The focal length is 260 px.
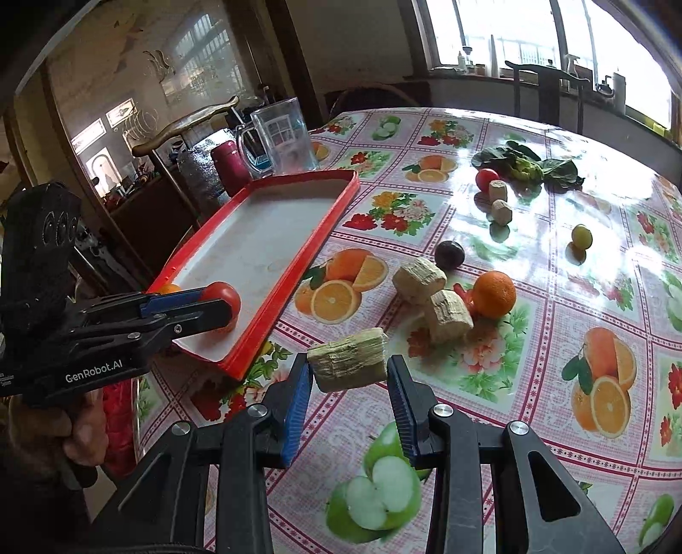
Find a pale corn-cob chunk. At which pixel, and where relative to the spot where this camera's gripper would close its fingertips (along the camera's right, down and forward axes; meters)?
[347,361], offset (-0.001, -0.007, -0.019)

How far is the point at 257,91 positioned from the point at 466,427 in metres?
1.843

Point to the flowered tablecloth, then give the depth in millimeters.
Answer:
(533, 375), 141 millimeters

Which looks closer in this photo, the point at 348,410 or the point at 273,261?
the point at 348,410

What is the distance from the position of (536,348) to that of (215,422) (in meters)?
0.253

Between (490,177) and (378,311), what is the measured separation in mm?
222

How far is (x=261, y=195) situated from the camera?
1.333ft

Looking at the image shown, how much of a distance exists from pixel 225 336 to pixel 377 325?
0.142m

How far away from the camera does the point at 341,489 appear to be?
126 millimetres

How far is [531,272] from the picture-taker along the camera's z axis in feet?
0.641

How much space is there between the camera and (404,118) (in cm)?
43.8

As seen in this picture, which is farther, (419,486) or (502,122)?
(502,122)

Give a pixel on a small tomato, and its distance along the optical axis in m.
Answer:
(486, 178), 0.266 m

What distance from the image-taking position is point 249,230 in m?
0.347

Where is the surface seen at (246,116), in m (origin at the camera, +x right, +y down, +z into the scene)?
(-0.581, -1.013, 1.167)

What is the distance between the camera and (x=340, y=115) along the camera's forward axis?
20.87 inches

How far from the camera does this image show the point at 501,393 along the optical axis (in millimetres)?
141

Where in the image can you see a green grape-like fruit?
[581, 237]

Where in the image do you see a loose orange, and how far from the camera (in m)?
[494, 294], 0.163 m

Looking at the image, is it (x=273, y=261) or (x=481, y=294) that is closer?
(x=481, y=294)

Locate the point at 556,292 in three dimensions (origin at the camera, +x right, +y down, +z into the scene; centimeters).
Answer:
(18.1, 0.0, 17.5)

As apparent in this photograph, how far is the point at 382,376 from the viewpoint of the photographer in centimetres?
11.1

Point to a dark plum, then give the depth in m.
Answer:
(449, 254), 0.210 m
